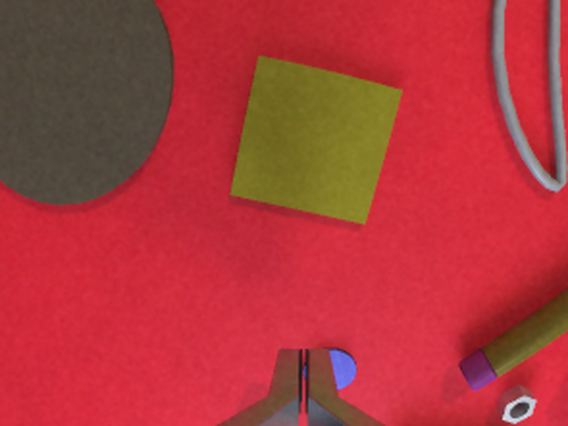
Input: How far must I push the gripper forward so the fingertips line up with the nut seen at (513, 398), in millimeters? Digits only.
Output: 23
Input: What three-part shift, in the hand's frame, reaches the coaster seen at (66, 78), in millimeters? Digits only. Use signs: + is right and up and forward.
Output: (-82, +92, +28)
Input: if the hand moves 50 millimetres straight ahead, does it still fall short of the marker seen at (565, 309)
Output: no
Input: Please report the up or down distance, in the wrist camera image, between the gripper's pointing line and the marker seen at (565, 309). Measure in millimeters. Digits only. Use signs: + is up.
Output: +6
Input: quick check: the marker seen at (565, 309) left or right of the tool tip
Output: right
Input: Tell me the along-axis distance from the gripper's tips to the tile seen at (314, 139). Measure in millimeters. Digits only.
Output: 29
